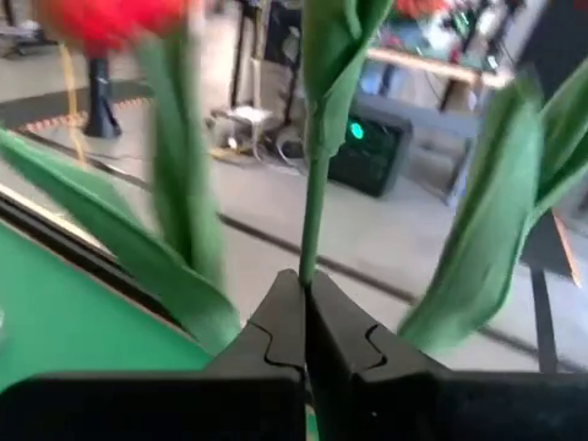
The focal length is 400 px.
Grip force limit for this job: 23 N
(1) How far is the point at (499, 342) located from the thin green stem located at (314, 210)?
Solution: About 1.98 meters.
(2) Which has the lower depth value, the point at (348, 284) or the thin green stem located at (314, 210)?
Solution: The thin green stem located at (314, 210) is nearer the lens.
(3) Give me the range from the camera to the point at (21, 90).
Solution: I'd say 3.10 meters.
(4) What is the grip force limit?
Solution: 23 N
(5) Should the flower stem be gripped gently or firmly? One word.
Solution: Gently
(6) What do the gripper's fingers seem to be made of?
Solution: Black plastic or rubber
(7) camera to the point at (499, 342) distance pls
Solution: 1.78 meters.
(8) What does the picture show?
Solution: A black gripper is at a green flower stem, with broad leaves and red blooms around it and a cluttered workspace behind.
